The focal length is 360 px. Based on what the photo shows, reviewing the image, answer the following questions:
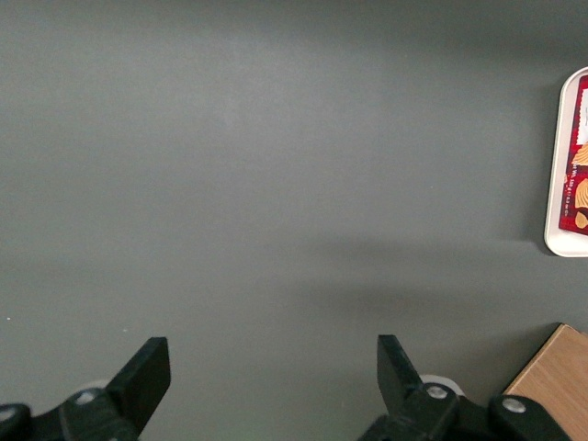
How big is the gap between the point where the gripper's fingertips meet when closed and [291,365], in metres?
0.472

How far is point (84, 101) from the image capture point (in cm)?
52.8

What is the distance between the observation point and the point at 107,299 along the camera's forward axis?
1.946 feet

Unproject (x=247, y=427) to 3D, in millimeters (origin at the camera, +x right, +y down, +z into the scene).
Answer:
(-87, 360, 630)

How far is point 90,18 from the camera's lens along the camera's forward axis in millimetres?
504

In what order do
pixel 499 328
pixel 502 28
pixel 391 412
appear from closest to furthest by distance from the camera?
1. pixel 391 412
2. pixel 502 28
3. pixel 499 328

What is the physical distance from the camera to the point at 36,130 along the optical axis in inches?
21.28

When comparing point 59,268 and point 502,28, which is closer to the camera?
point 502,28

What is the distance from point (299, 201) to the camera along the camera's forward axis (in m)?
0.540

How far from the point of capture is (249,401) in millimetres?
618

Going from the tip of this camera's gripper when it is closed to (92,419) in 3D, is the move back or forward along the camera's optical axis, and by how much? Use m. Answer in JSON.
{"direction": "back", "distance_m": 0.071}

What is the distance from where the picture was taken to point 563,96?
0.485m

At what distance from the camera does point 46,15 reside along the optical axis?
19.91 inches

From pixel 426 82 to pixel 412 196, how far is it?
0.527 feet

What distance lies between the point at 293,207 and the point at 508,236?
32.7cm

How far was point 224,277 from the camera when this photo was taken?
573 millimetres

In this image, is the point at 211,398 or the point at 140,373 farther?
the point at 211,398

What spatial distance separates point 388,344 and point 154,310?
54.0 centimetres

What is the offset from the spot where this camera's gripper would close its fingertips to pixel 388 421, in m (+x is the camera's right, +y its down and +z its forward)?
(0.034, -0.005, -0.078)

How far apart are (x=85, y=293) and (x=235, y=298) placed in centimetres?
25.4

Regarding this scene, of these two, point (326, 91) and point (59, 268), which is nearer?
point (326, 91)

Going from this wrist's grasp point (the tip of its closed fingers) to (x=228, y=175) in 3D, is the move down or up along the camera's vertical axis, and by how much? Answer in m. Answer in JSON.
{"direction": "up", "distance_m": 0.128}

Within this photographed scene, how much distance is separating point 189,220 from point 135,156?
0.126 metres

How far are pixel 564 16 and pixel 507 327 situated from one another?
1.473ft

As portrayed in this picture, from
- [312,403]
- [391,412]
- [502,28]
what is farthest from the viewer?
[312,403]

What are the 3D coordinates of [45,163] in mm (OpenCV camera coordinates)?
(-390, -97, 550)

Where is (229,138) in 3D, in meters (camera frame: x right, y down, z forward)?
(-0.100, -0.129, 0.527)
